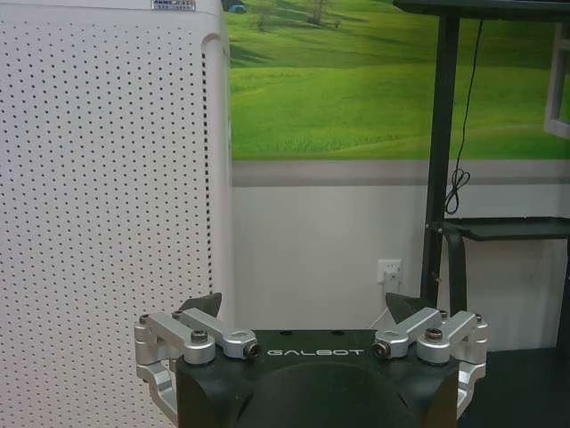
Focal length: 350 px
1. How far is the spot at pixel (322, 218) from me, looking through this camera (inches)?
46.5 inches.
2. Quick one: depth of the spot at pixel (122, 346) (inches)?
25.7 inches.
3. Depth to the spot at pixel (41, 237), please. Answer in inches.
23.9 inches.
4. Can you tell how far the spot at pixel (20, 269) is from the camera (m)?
0.615 meters.
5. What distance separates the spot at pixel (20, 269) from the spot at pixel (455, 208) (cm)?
119.2 centimeters.
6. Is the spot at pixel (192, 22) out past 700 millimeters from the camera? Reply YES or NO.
NO.
